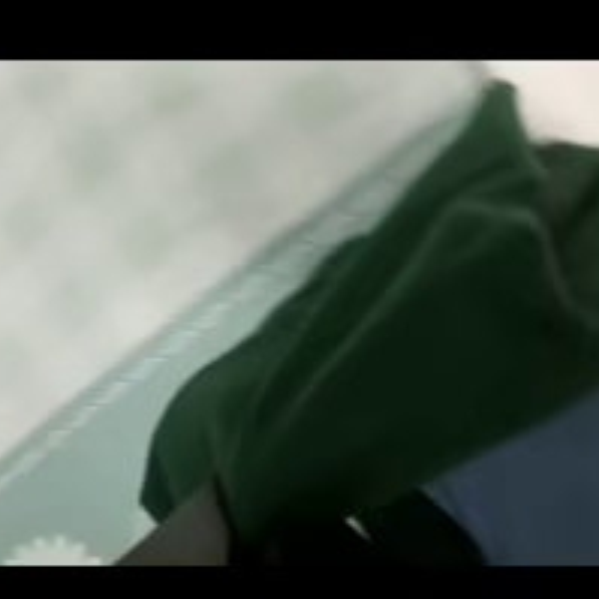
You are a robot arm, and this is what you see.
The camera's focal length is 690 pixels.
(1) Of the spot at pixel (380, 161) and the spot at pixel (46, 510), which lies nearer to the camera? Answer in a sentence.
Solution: Weighing the spot at pixel (380, 161) against the spot at pixel (46, 510) for camera distance, the nearer is the spot at pixel (380, 161).
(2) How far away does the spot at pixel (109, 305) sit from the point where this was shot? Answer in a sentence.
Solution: The range from the camera to the spot at pixel (109, 305) is 55.2 centimetres.
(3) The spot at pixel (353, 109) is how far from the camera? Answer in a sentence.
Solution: The spot at pixel (353, 109) sits 49.4 centimetres from the camera.
